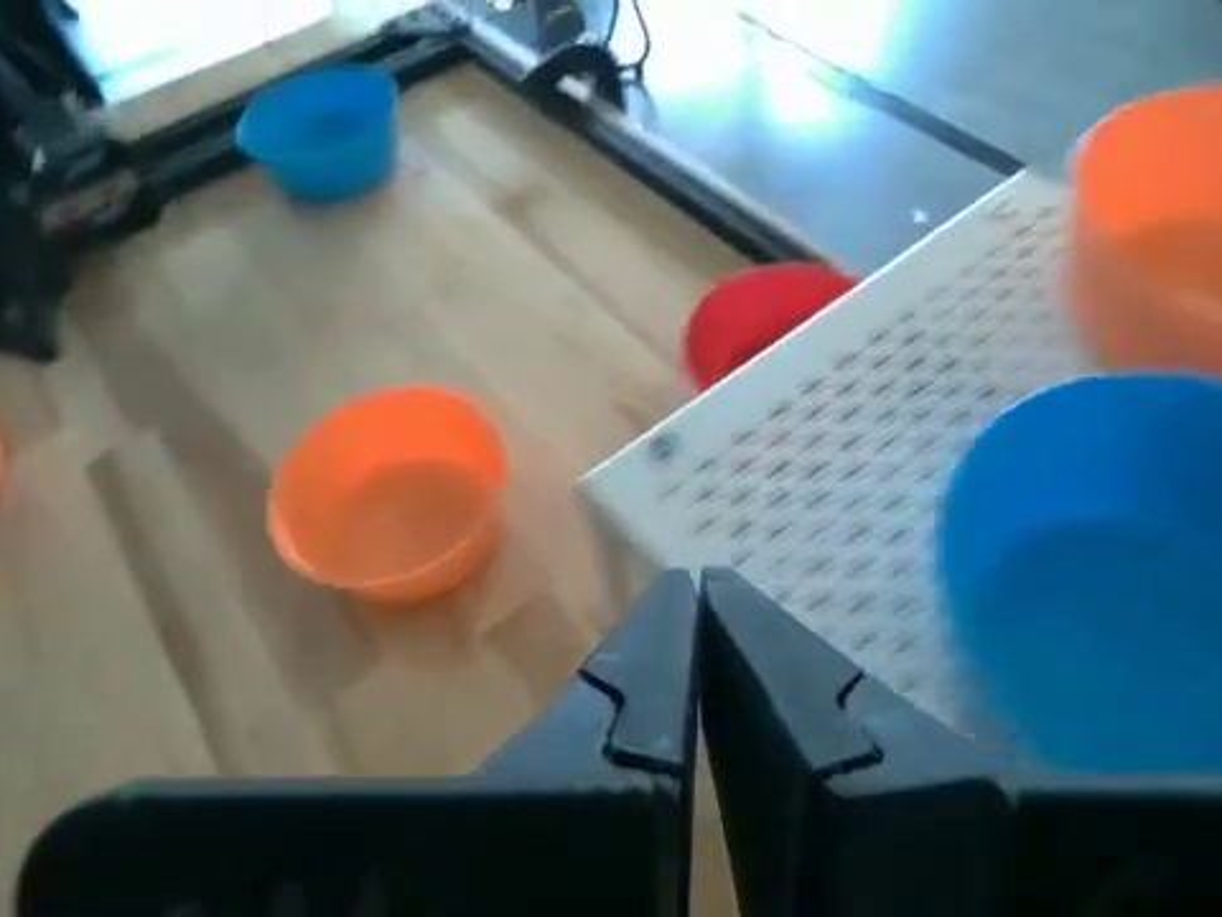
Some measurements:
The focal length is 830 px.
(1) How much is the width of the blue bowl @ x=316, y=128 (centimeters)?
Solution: 12 centimeters
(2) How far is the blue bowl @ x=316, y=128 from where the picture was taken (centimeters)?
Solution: 65 centimeters
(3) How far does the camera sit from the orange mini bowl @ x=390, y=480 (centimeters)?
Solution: 45 centimeters
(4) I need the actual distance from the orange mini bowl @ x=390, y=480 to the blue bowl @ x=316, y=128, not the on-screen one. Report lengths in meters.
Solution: 0.36 meters
